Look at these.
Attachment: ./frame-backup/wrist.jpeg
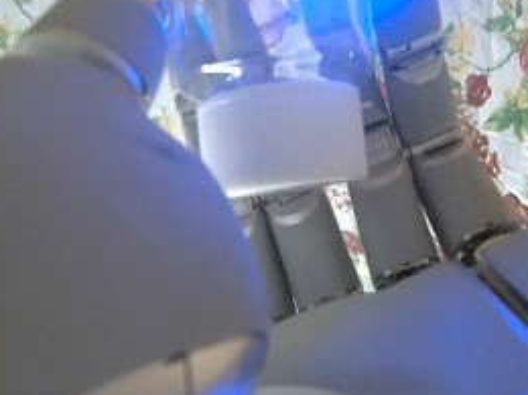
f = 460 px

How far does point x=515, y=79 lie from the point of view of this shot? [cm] I'd say 59.3 cm.
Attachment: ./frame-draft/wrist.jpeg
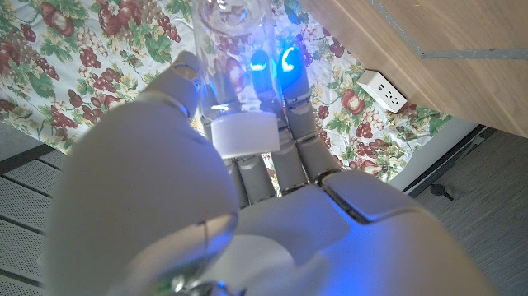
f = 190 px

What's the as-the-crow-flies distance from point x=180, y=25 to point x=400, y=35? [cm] I get 54.0 cm.
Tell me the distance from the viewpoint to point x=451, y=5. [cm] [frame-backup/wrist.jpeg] That's 57.2 cm.
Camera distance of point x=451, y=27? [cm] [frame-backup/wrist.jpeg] About 58.2 cm.
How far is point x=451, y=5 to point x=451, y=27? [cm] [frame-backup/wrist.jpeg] approx 2.6 cm
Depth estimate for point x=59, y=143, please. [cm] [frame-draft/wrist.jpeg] Roughly 65.3 cm.
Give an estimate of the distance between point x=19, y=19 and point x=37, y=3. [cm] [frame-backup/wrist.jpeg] 3.4 cm or so.
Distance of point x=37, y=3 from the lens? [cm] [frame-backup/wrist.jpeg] It's about 62.3 cm away.
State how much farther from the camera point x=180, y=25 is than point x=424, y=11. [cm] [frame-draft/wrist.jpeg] About 28.2 cm further away.
